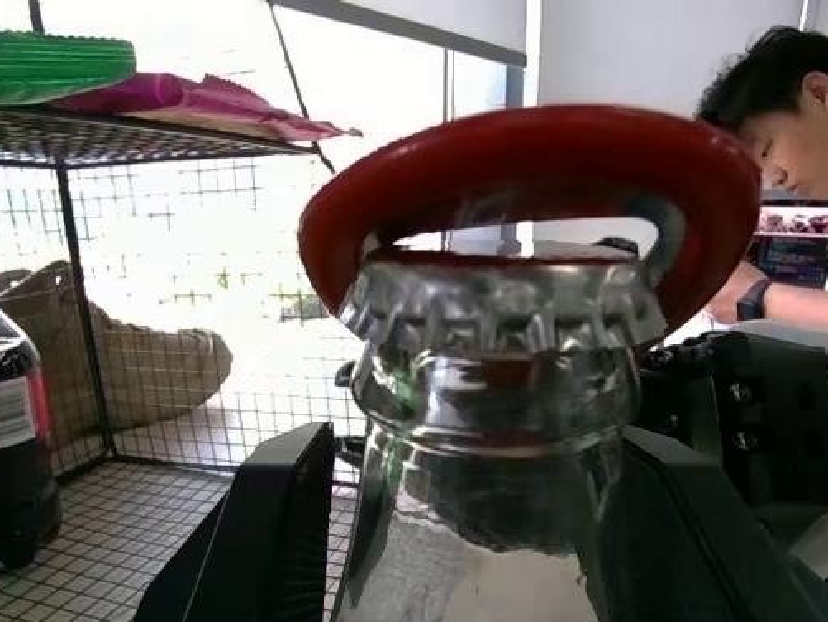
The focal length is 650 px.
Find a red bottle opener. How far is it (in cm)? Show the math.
Pixel: (561, 161)
Endpoints: (311, 201), (755, 223)
Apparent size = √((755 - 311)² + (223 - 201)²) = 445 px
Physical size ≈ 4.5 cm
Depth = focal length · physical size / apparent size = 650 · 4.5 / 445 = 6.6 cm
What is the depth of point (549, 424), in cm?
7.4
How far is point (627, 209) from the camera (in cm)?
6.7
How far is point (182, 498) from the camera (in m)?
0.41
